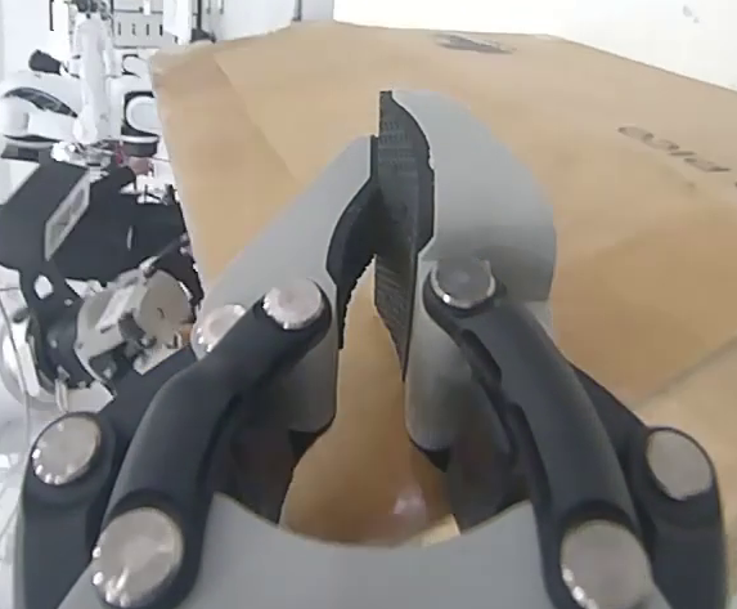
Find the distance between the surface at 22,296 and the camera.
A) 0.205 m B) 0.099 m C) 0.425 m D) 0.880 m
=> C
Calculate the distance from the surface at 437,269 to the surface at 80,478.
A) 0.005 m B) 0.049 m C) 0.023 m D) 0.011 m
=> B
Estimate how far from the lens the surface at 437,269 is.
A) 0.089 m B) 0.187 m
=> A
Give an estimate of the distance between the surface at 529,352 and the surface at 736,504.
A) 0.049 m B) 0.102 m
=> B
